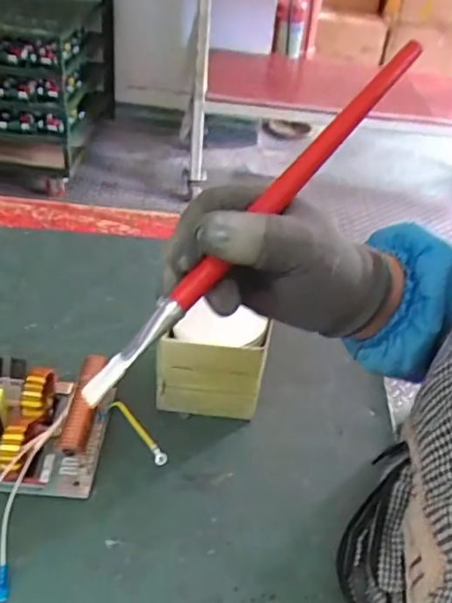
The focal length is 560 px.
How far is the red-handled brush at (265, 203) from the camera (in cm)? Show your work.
Opposite edges: (419, 43), (85, 402)
Real size across the line of sight: about 27.7 cm
Size in the image = sqrt((419 - 85)^2 + (402 - 43)^2) = 490 px
Depth = focal length * real size / size in the image = 560 * 27.7 / 490 = 31.7 cm
